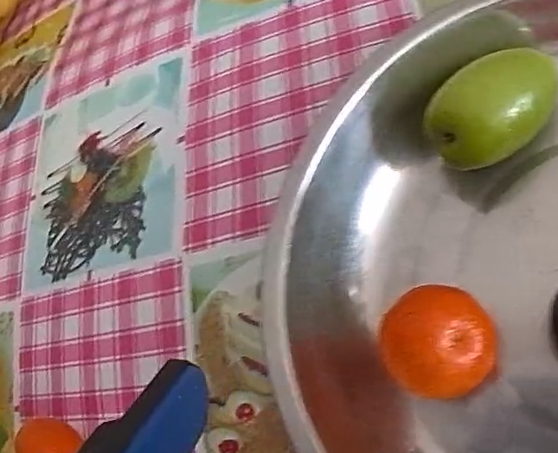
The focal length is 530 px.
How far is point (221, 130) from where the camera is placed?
0.846 ft

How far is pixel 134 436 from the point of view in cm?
8.7

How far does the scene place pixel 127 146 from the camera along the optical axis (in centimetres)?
28.6

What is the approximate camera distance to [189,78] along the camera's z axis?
282 millimetres

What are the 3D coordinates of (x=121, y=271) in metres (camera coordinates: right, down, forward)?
(-0.079, 0.022, 0.256)

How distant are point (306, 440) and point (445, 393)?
0.04m

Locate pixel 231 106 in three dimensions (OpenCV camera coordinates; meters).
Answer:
(-0.025, -0.059, 0.261)

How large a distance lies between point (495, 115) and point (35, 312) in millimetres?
255

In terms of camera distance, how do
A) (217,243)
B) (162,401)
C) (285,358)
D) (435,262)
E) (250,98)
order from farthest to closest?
1. (250,98)
2. (217,243)
3. (435,262)
4. (285,358)
5. (162,401)

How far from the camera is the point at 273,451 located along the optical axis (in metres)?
0.19

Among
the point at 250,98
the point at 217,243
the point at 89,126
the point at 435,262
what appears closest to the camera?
the point at 435,262

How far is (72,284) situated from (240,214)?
4.24 inches

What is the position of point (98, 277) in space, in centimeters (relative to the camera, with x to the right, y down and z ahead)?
(-9.4, 2.6, 26.2)

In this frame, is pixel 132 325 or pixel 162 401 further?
pixel 132 325

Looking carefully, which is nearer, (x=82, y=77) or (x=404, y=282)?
(x=404, y=282)

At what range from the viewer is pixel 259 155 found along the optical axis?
244 millimetres

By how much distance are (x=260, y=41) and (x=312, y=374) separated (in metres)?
0.18

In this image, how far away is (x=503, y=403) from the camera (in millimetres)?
161

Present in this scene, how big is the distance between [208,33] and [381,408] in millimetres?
220

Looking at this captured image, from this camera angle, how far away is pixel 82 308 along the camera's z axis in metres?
0.26

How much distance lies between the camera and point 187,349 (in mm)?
224

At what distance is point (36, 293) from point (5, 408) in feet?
0.23

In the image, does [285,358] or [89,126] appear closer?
[285,358]
